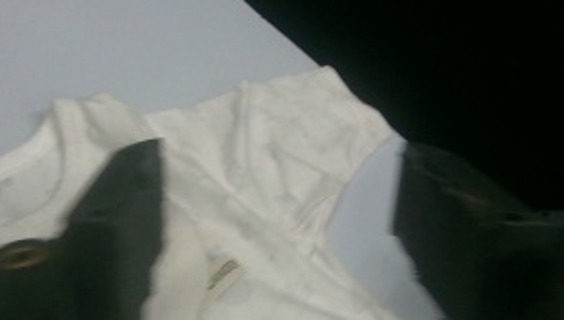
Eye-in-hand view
Of the pair the shirt at (267, 138) and pixel (150, 185), the one farther out is the shirt at (267, 138).
Relative to the camera, pixel (347, 179) is deeper than pixel (25, 234) by 134 mm.
The depth at pixel (56, 144) is 211 mm.
The image puts pixel (329, 56) at a depth of 501 mm.
From where the picture was taken, pixel (44, 27) is about 259 mm away.
A string stretched from pixel (56, 144) to the shirt at (267, 138) would measure 132 mm.
A string stretched from pixel (25, 234) to pixel (150, 185) would measure 127 mm.
